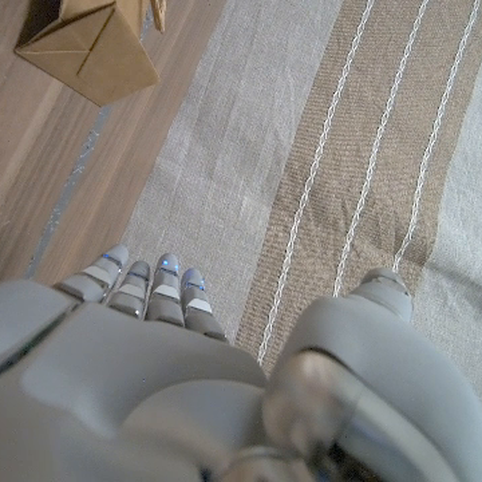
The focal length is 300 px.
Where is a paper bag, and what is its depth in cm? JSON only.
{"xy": [81, 44], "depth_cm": 17.7}
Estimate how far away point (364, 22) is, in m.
0.62
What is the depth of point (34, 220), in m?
0.24
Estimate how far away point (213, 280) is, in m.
0.55
